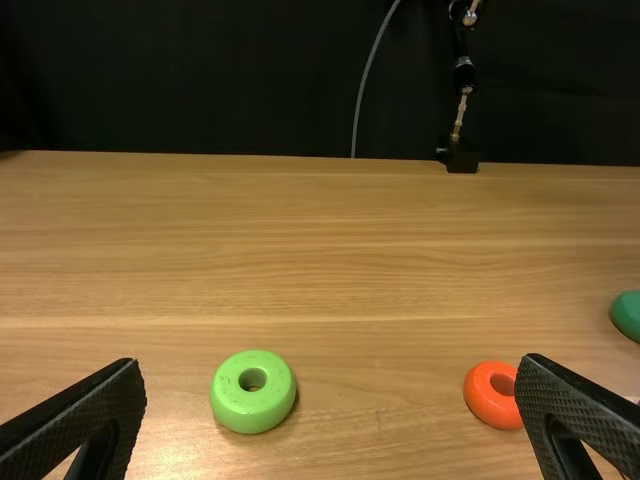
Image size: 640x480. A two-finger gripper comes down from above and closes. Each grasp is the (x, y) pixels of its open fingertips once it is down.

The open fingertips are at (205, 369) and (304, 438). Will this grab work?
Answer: Yes

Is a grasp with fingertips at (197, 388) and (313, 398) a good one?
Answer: Yes

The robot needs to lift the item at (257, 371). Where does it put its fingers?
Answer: [[192, 406], [311, 391]]

